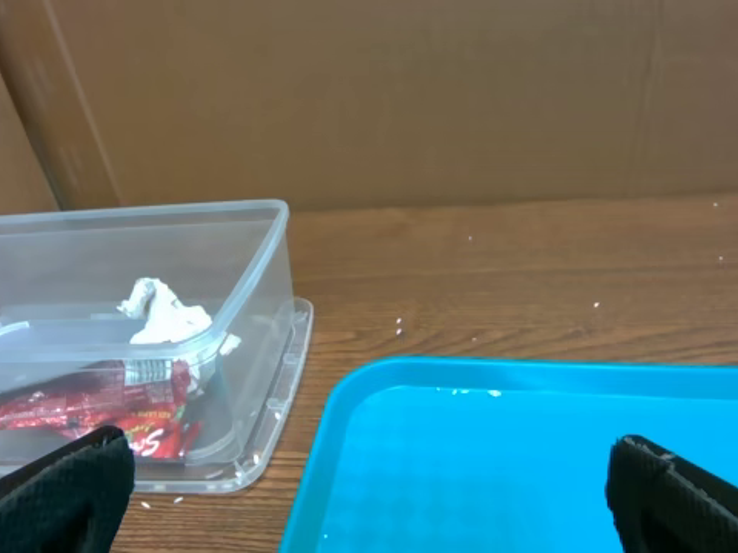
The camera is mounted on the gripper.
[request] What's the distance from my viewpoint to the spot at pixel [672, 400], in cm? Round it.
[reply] about 31cm
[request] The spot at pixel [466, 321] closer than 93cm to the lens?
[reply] yes
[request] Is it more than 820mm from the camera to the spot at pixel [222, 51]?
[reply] no
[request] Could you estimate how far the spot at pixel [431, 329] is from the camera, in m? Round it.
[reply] about 0.40m
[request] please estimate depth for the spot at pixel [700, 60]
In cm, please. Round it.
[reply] about 50cm
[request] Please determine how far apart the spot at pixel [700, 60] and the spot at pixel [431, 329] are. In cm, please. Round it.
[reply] about 40cm
